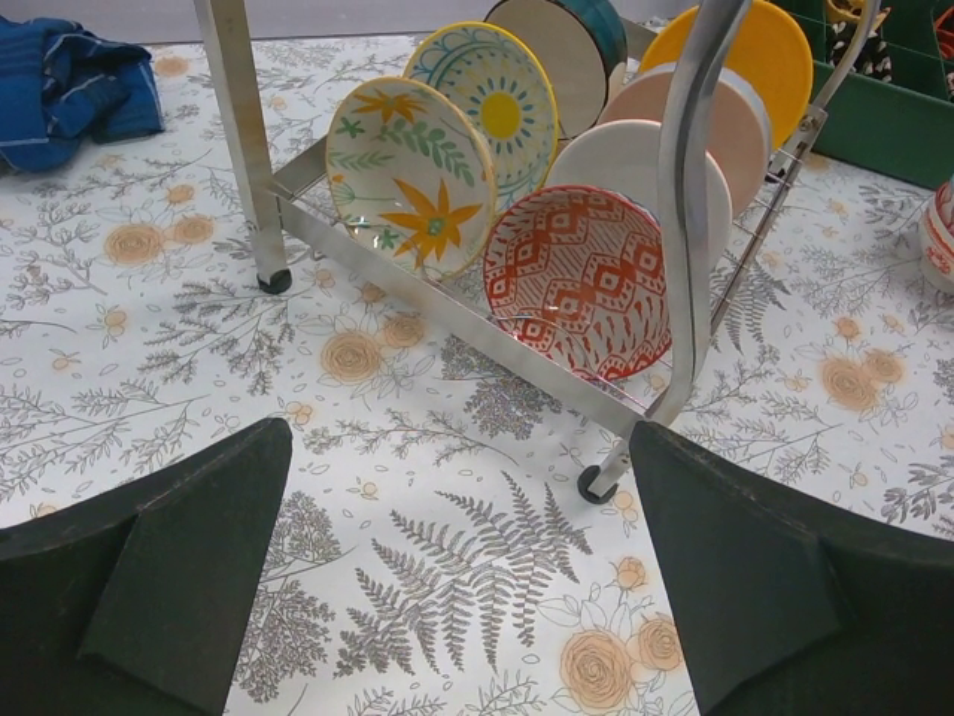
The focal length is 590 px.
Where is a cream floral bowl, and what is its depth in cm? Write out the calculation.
Pixel: (412, 182)
Opposite edges: (332, 127), (491, 221)
Apparent size = sqrt((491 - 332)^2 + (221 - 127)^2) = 185 px
Real size: about 11.4 cm
Distance = focal length * real size / apparent size = 590 * 11.4 / 185 = 36.4 cm
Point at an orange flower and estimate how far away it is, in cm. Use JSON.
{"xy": [436, 224], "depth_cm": 39.3}
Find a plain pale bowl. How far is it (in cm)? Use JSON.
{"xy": [614, 157], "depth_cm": 34.1}
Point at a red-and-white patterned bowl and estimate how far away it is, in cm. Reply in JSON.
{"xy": [574, 276], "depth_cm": 36.4}
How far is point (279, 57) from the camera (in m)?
0.548
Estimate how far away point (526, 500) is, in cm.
35.5
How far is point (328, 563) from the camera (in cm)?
32.2
